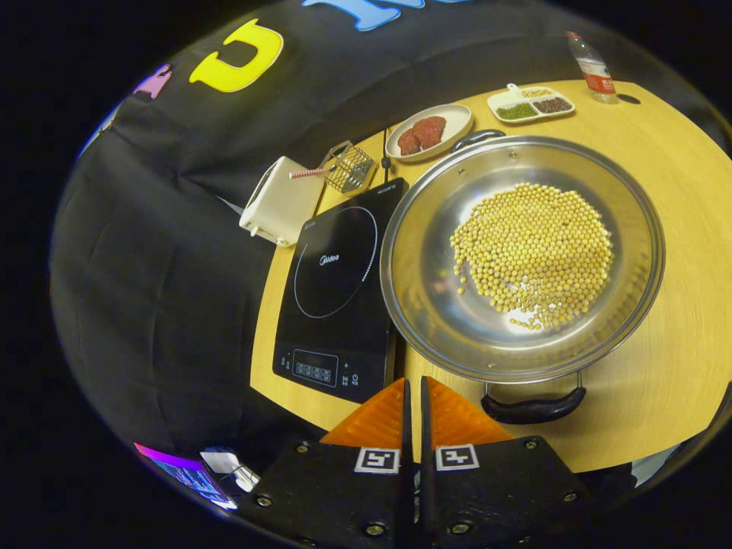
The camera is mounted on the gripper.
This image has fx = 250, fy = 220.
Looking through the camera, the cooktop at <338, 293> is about 35.6 centimeters away.
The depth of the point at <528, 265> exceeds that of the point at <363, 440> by 12.3 centimeters.
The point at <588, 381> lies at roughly 13.4 centimeters from the camera.
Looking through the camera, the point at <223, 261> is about 81.1 centimeters away.
